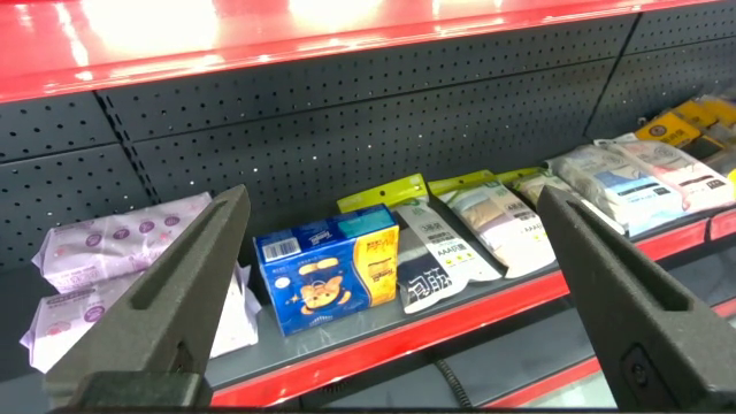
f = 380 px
What is the distance between the camera and the blue-and-yellow box? (Unit: millimetres)
438 millimeters
Looking at the picture, what's the actual width of the blue-and-yellow box? (Unit: millimetres)
159 millimeters
